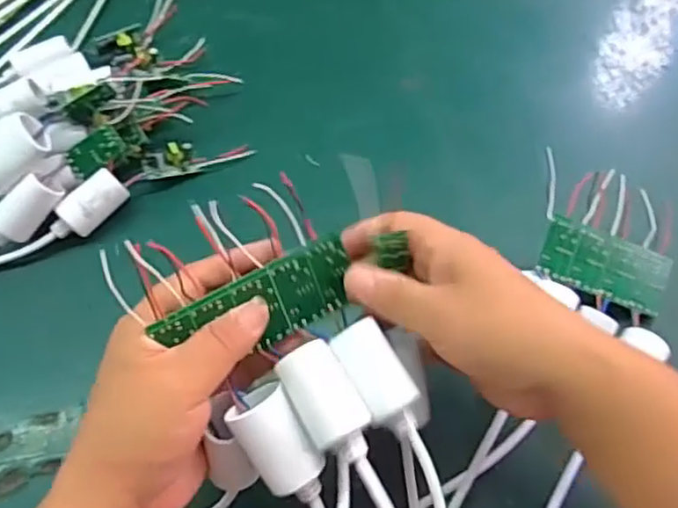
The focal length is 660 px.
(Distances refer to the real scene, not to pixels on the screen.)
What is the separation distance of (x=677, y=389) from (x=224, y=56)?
396 mm

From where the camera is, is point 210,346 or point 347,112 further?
point 347,112

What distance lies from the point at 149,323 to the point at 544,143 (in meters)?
0.313

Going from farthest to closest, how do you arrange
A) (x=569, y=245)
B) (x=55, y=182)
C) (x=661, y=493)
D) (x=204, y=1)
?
(x=204, y=1) > (x=55, y=182) > (x=569, y=245) > (x=661, y=493)

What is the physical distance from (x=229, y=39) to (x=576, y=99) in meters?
0.275

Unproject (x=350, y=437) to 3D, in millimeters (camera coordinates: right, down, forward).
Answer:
(5, 80, 288)

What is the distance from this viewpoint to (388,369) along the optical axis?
304 millimetres

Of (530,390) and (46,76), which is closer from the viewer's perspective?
(530,390)

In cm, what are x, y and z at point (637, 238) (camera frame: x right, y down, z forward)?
(18.3, -0.9, 40.4)

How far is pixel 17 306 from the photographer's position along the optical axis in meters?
0.429

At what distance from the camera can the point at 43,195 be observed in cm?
42.1

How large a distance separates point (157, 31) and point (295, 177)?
180mm

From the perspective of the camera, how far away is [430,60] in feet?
1.685

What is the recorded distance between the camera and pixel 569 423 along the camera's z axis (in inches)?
11.59

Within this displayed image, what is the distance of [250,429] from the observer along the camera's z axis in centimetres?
29.2

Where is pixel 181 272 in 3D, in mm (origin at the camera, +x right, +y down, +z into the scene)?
(-70, 8, 294)

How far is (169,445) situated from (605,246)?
27.7cm

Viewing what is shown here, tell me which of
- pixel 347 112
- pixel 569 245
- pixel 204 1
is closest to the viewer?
pixel 569 245

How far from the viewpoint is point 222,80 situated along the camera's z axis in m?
0.490

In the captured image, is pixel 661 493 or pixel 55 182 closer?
pixel 661 493

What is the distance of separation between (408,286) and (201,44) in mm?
316

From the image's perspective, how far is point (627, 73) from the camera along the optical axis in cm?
50.5

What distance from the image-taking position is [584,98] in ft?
1.636
